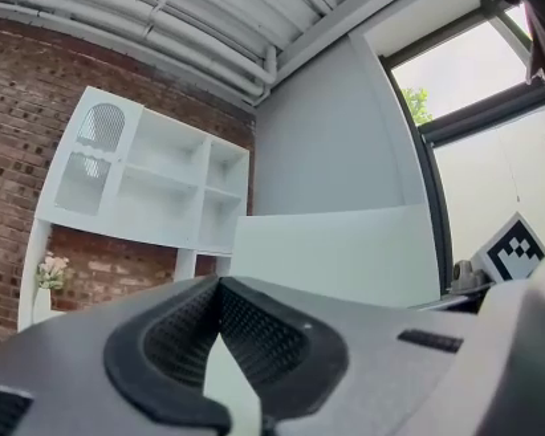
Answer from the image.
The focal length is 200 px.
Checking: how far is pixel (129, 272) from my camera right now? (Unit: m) The camera is 0.927 m from pixel (129, 272).
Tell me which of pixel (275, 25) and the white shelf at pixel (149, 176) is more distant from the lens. I'd go with pixel (275, 25).
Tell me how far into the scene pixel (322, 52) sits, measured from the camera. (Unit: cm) Pixel (322, 52) sits about 133.0 cm away.
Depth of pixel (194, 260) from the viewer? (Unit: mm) That's 928 mm.
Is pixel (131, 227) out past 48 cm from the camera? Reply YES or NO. YES
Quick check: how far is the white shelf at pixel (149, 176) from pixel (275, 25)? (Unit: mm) Roughly 1594 mm in a straight line.
